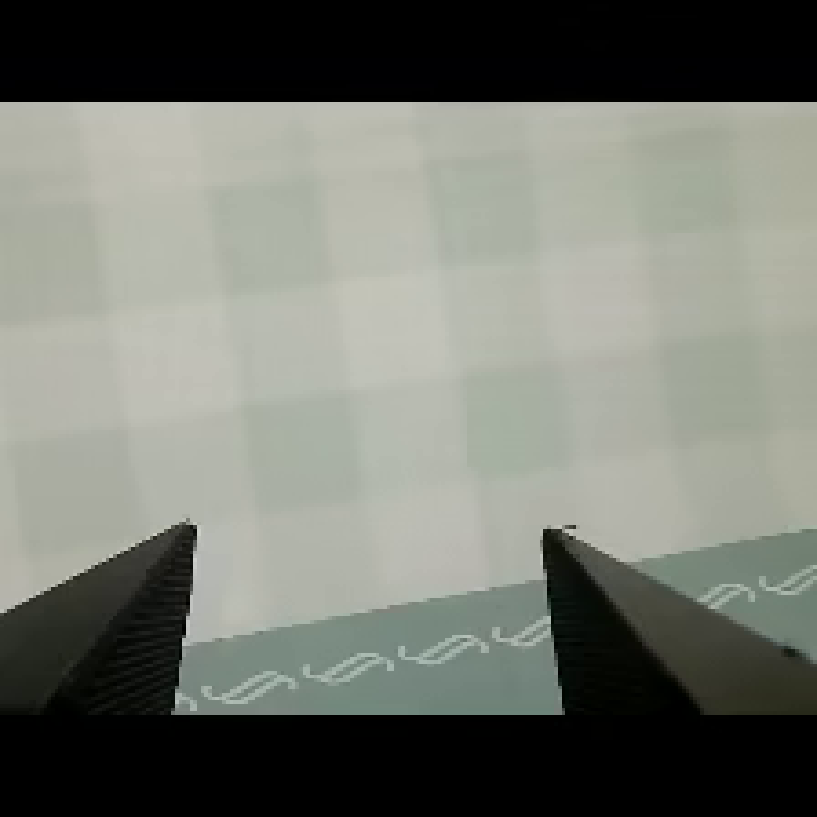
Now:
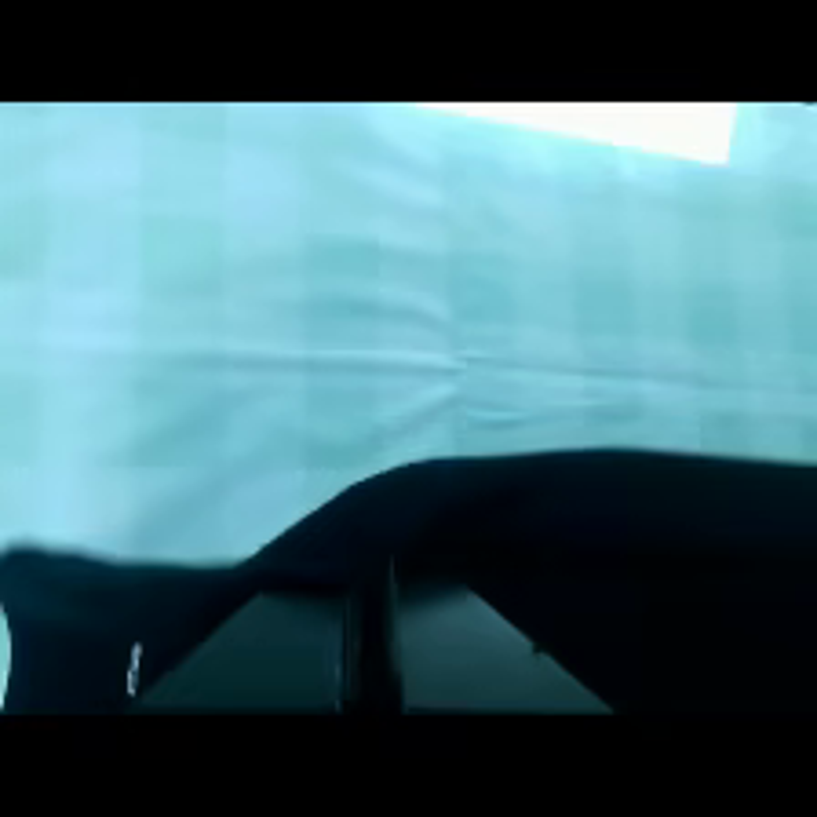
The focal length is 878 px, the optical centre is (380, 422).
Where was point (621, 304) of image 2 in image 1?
out of view
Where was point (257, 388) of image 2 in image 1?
[123, 193]
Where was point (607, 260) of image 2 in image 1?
out of view
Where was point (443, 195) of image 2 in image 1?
out of view
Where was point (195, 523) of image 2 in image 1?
[69, 383]
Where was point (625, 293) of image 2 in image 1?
out of view
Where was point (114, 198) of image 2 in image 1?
out of view
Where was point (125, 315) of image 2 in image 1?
out of view
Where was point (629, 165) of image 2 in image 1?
out of view
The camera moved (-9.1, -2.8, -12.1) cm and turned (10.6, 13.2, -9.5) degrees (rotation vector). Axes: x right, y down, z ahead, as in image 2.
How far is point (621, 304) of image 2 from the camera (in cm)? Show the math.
Same point in image 1: out of view, so can't triangulate
Depth ~ 48.7 cm
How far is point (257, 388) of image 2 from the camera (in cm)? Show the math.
Same point in image 1: (123, 193)
Lens distortion: small
Corrected for the turn = (123, 193) rotated by (-10.6, -13.2, 9.5) degrees = (-70, 288)
Shift in x = -70 - 257 = -327 px
Pixels from centre = -70 - 380 = -450 px
Depth = (focal length * move right - pixels from centre * move ahead) / shift = (878 * (-9.1) - (-450) * (-12.1)) / (-327) = (-7989.8 - 5445) / (-327) = -13434.8 / (-327) = 41.1 cm
